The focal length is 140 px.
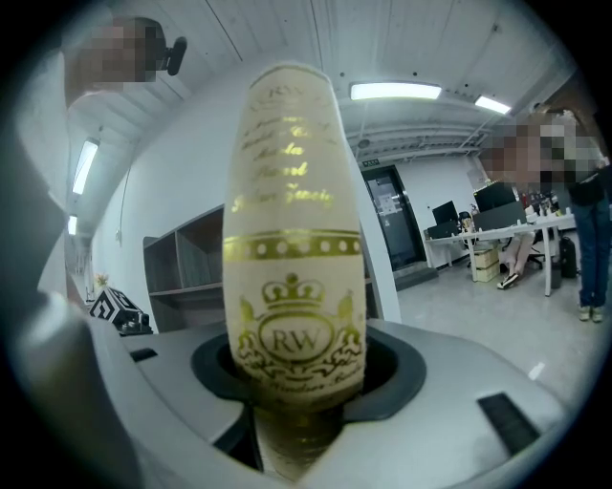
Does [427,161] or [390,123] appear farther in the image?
[427,161]

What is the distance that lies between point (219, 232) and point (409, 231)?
352.4 centimetres

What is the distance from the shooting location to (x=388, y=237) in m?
2.90

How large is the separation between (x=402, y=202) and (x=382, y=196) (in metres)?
0.48

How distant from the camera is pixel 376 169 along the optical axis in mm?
2994

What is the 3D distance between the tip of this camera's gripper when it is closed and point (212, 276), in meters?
0.56

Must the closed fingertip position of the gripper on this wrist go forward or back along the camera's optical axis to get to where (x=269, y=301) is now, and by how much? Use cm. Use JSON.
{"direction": "back", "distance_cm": 5.4}

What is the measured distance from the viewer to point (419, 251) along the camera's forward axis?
9.045 ft

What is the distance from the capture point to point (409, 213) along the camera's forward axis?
2837mm

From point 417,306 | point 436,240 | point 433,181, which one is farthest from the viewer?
point 433,181

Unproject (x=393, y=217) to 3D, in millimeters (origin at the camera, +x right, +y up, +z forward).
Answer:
(1954, 535, 2907)

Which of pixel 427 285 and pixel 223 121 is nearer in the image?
pixel 223 121

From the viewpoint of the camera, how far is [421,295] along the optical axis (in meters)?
2.05

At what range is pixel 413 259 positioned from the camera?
9.130 ft

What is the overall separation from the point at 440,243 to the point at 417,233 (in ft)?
1.90

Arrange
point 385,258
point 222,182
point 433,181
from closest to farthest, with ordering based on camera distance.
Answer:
point 385,258 < point 222,182 < point 433,181

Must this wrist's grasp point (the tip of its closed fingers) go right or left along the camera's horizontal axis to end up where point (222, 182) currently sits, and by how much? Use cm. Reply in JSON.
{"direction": "left", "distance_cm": 36.0}

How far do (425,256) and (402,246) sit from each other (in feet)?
1.91

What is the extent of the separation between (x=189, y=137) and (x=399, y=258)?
3.72m

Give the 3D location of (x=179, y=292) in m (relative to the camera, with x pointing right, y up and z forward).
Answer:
(-0.440, -0.180, 0.389)

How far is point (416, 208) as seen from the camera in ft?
8.98

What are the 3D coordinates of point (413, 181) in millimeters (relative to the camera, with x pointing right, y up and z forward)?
(2519, 1390, 2773)

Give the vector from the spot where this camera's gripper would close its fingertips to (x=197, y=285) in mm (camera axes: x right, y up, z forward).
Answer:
(-391, -109, 338)

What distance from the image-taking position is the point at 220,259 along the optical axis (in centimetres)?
51.6

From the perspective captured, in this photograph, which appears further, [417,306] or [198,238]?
[417,306]

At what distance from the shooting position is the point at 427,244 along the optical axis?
2604mm

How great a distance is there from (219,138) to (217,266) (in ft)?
2.15
